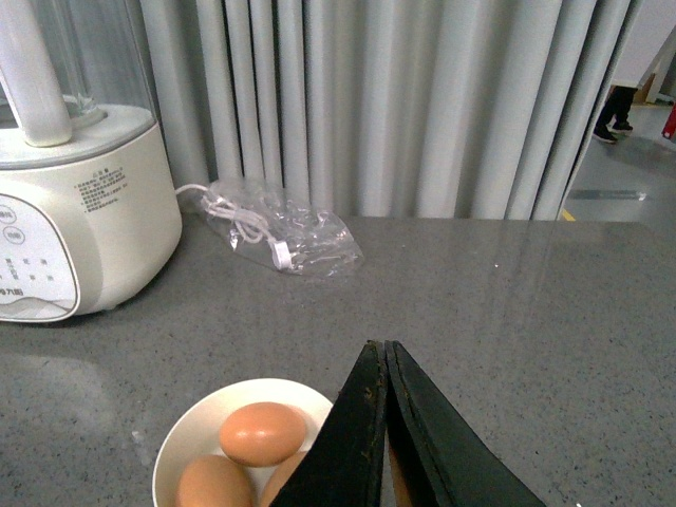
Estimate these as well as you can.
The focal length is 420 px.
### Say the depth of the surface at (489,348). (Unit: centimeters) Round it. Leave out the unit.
40

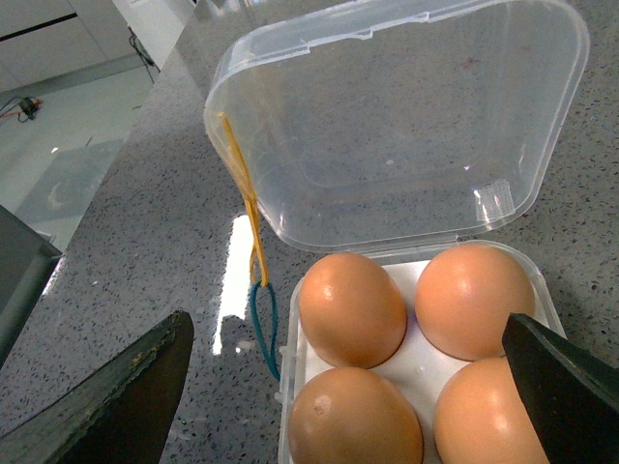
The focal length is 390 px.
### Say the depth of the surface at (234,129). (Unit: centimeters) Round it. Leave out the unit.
12

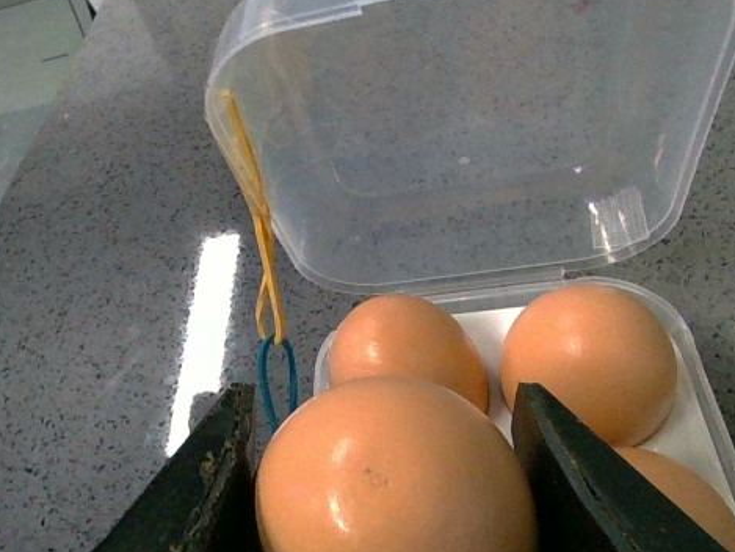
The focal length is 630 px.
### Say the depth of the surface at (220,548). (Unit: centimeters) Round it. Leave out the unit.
8

